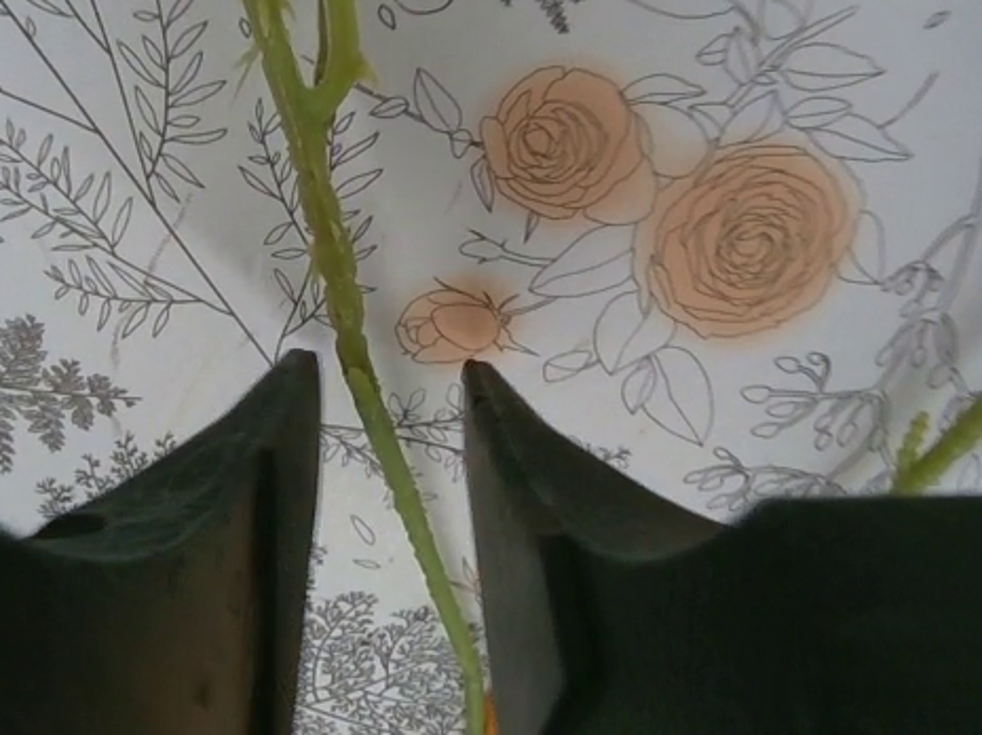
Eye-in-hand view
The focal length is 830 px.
tcp to the thin green rose stem at x=303, y=106 along the approach axis, how far
Roughly is fine. Reply in plain English.
About 3 cm, forward only.
does the paper at x=702, y=148 fall within 20 cm of gripper tips
Write 1 for yes and 0 for no.
1
